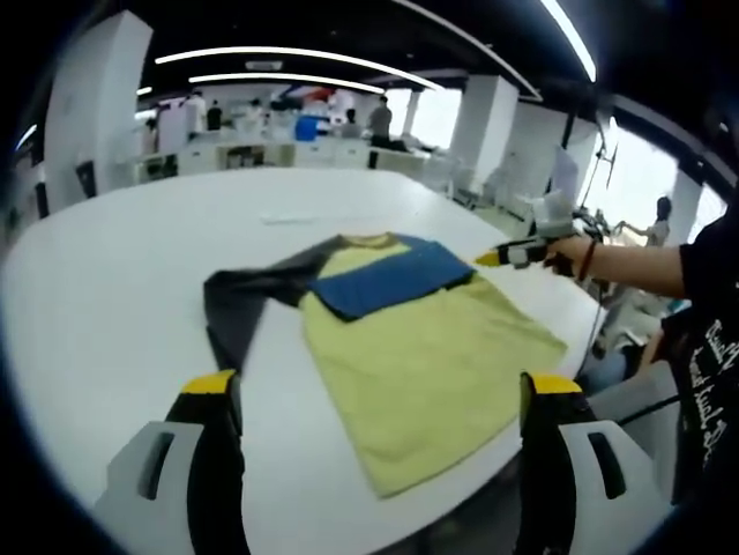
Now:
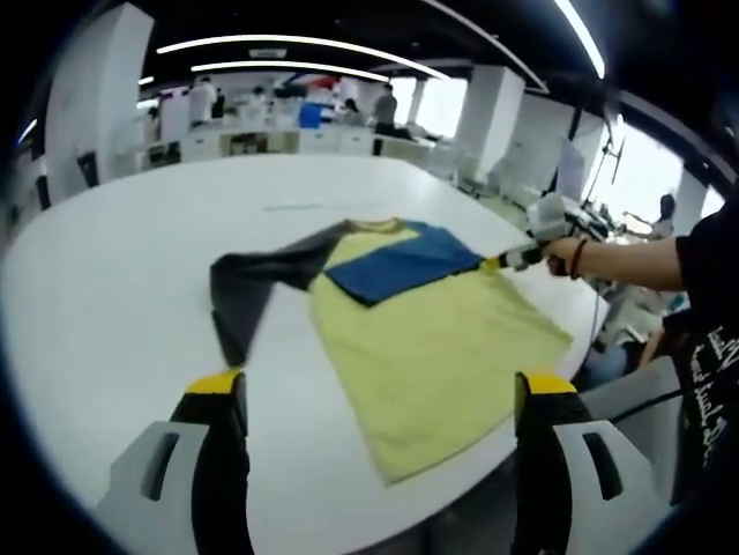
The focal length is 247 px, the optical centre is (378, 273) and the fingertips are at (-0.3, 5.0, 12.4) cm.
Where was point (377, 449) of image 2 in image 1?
[368, 463]
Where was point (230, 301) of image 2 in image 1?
[223, 316]
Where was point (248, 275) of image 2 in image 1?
[241, 291]
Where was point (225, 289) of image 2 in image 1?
[218, 305]
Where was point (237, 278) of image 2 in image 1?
[229, 293]
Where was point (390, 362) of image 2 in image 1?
[381, 376]
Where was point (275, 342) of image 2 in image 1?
[268, 357]
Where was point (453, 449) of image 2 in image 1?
[447, 462]
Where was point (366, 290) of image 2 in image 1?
[356, 306]
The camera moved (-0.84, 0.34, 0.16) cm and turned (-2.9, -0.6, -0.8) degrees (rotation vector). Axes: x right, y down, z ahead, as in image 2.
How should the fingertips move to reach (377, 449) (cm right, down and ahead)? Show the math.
Match in image 1: (368, 463)
Lens distortion: too large to triangulate
Depth by eye: about 17.7 cm
Right of the camera: about -0.2 cm
Down from the camera: about 15.4 cm
From the fingertips = (right, down, depth) - fingertips = (-0.2, 15.4, 17.7) - (-0.3, 5.0, 12.4) = (0.1, 10.4, 5.3) cm
Between the fingers? no
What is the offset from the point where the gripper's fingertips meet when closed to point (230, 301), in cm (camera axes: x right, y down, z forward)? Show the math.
Match in image 1: (223, 316)
Lens distortion: too large to triangulate
Depth by eye: about 27.0 cm
Right of the camera: about -18.8 cm
Down from the camera: about 3.5 cm
From the fingertips = (right, down, depth) - fingertips = (-18.8, 3.5, 27.0) - (-0.3, 5.0, 12.4) = (-18.5, -1.5, 14.6) cm
Between the fingers? no
